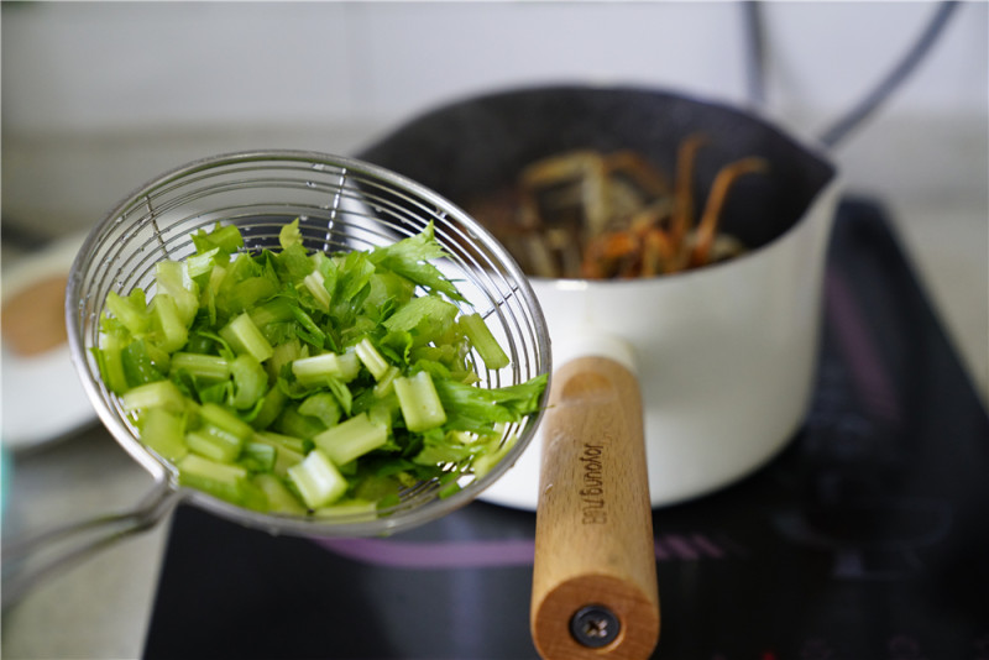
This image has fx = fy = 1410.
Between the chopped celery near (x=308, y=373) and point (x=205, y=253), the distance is 0.04 m.
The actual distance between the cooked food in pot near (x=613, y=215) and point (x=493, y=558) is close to 0.17 m.
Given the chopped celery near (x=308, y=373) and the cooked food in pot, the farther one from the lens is the cooked food in pot.
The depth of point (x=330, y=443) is 0.36 m.
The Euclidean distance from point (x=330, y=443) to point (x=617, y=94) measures 0.26 m.
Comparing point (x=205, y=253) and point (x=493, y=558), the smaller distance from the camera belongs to point (x=205, y=253).
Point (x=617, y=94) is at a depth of 0.57 m.
